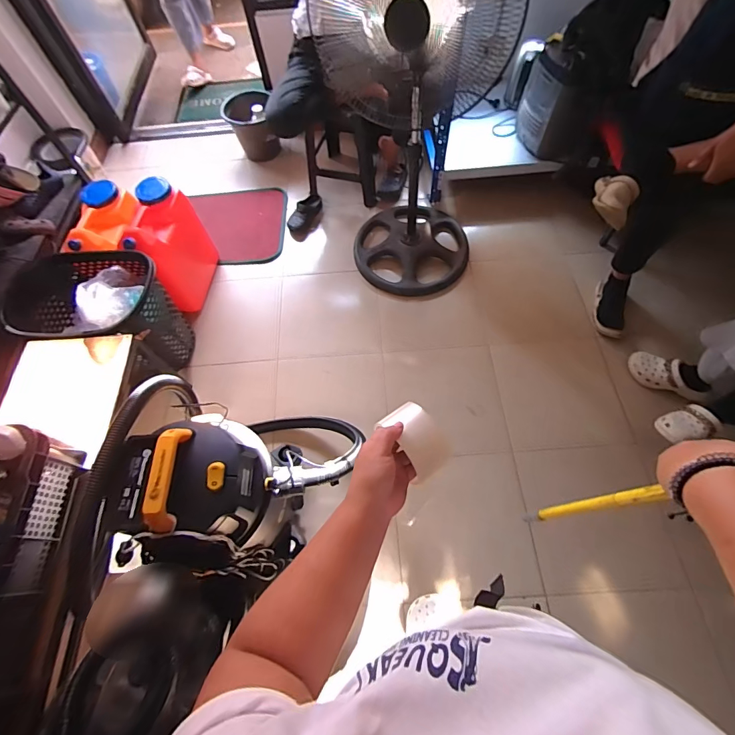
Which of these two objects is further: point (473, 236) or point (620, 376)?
point (473, 236)

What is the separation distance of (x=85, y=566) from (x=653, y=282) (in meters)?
2.608

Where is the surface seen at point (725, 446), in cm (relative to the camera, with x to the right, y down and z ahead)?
(35.4, 7.6, 39.7)

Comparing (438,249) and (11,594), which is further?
(438,249)

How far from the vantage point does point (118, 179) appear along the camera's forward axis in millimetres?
1894

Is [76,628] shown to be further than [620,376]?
No

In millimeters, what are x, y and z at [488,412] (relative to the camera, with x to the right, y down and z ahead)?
(419, 149, 1378)

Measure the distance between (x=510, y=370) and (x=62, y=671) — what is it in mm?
1426

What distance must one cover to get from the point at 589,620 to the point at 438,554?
412 millimetres

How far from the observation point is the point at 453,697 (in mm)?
250

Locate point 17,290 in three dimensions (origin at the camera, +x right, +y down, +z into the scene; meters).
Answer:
(-1.095, -0.245, 1.211)

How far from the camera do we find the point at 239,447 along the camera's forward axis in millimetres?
853

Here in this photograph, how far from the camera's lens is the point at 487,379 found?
143.8 cm

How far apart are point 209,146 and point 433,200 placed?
1.234 m

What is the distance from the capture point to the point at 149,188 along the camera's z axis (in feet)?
4.301

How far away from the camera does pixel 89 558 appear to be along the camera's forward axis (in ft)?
2.666

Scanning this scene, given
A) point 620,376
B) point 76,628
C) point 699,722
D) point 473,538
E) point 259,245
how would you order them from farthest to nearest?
1. point 259,245
2. point 620,376
3. point 473,538
4. point 76,628
5. point 699,722

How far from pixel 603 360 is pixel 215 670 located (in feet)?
4.736

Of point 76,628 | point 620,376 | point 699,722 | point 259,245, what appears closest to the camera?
point 699,722

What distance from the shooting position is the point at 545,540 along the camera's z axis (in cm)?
119.0

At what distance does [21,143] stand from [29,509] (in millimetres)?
1701

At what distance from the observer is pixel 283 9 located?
63.10 inches

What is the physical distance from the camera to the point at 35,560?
810 millimetres
